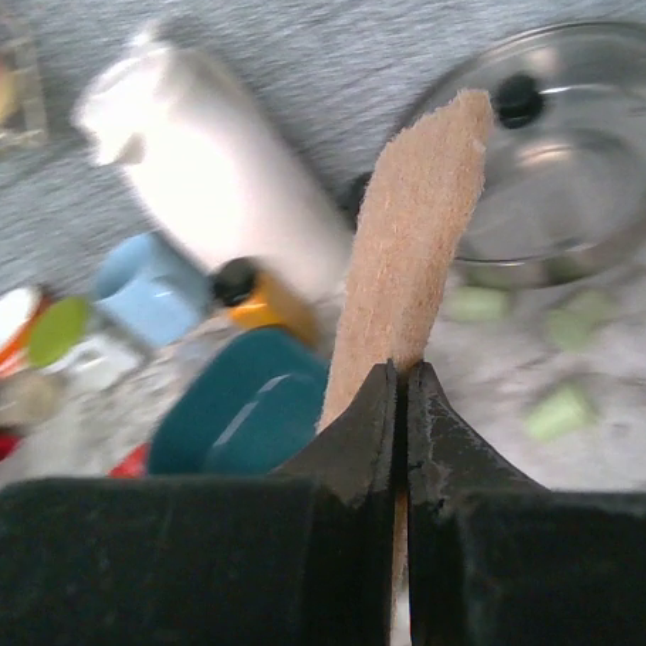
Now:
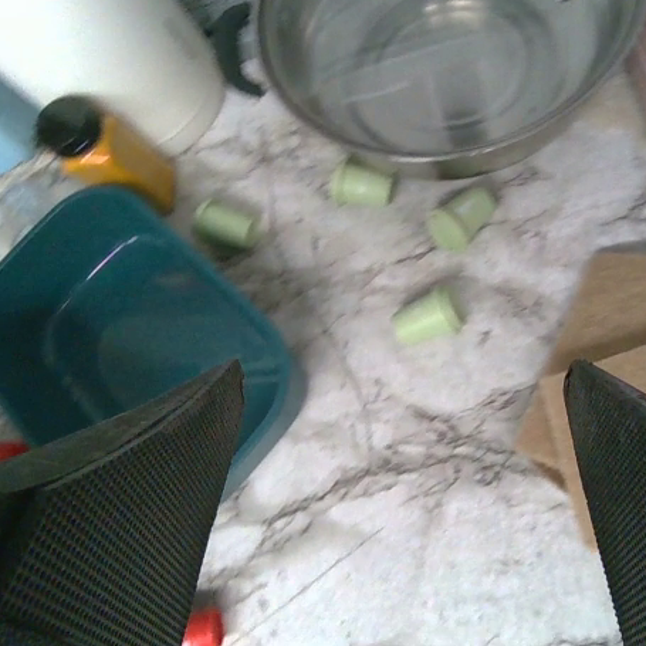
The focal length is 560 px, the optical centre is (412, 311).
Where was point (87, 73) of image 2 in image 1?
[248, 242]
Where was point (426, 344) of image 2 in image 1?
[561, 443]
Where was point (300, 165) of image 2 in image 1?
hidden
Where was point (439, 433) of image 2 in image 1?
hidden
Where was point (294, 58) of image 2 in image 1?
hidden
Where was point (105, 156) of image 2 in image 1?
[261, 304]
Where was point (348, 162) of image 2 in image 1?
[467, 286]
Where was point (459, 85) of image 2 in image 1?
[557, 209]
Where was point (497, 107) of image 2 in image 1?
[594, 220]
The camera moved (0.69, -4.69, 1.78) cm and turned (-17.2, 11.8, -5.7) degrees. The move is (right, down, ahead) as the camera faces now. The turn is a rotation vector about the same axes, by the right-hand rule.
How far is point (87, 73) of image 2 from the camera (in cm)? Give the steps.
In image 1: (248, 242)
Lens distortion: small
Corrected for the turn = (248, 242) rotated by (17.2, -11.8, 5.7) degrees = (107, 17)
Shift in y = 17 - 73 = -56 px
Pixels from centre = 17 - 311 = -294 px
Depth = (focal length · move down - pixels from centre · move ahead) / shift = (560 · (-4.69) - (-294) · 1.78) / (-56) = (-2626.4 - (-523.32)) / (-56) = -2103.08 / (-56) = 37.6 cm
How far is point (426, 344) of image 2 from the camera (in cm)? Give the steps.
In image 1: (561, 443)
Lens distortion: small
Corrected for the turn = (561, 443) rotated by (17.2, -11.8, 5.7) degrees = (435, 278)
Shift in y = 278 - 344 = -66 px
Pixels from centre = 278 - 311 = -33 px
Depth = (focal length · move down - pixels from centre · move ahead) / shift = (560 · (-4.69) - (-33) · 1.78) / (-66) = (-2626.4 - (-58.74)) / (-66) = -2567.66 / (-66) = 38.9 cm
